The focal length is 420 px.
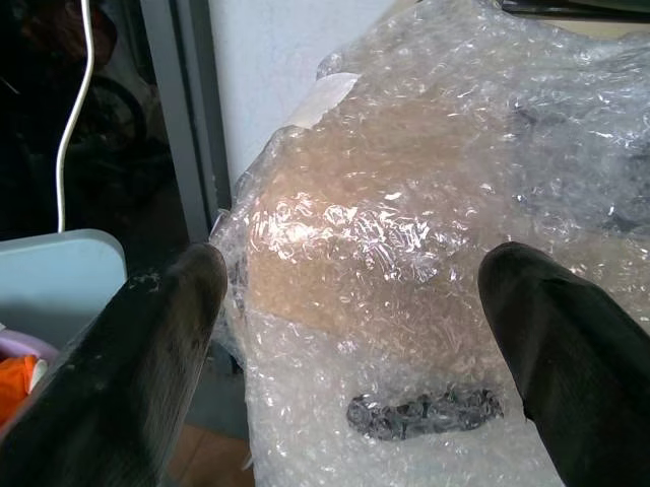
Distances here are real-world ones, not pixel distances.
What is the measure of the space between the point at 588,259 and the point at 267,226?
0.317 ft

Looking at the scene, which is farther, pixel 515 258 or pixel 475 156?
pixel 475 156

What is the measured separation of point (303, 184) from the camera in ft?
0.428

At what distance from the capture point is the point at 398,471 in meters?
0.162

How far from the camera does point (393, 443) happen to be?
15.6 cm

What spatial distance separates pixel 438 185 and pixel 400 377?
2.59 inches

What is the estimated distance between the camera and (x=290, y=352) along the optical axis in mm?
155

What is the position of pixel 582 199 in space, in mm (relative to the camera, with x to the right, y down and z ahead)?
(73, -13, 117)

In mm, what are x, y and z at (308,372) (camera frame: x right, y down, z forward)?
(-8, 49, 158)

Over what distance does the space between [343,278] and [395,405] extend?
0.051m

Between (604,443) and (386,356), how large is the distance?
7.8cm

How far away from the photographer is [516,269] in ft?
0.291

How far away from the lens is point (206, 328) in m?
0.091

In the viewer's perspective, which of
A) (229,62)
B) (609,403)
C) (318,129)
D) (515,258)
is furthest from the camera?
(229,62)

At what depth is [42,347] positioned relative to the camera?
39.1 cm

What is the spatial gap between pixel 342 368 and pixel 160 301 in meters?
0.095

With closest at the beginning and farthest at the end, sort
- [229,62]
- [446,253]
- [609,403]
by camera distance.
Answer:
[609,403] < [446,253] < [229,62]

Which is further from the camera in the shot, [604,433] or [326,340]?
[326,340]

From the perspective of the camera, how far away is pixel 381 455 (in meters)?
0.161

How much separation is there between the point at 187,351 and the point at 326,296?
6.3 cm

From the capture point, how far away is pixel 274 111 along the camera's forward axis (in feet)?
2.246

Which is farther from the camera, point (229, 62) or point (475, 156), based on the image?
point (229, 62)

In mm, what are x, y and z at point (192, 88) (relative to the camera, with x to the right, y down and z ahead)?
(-222, -255, 668)
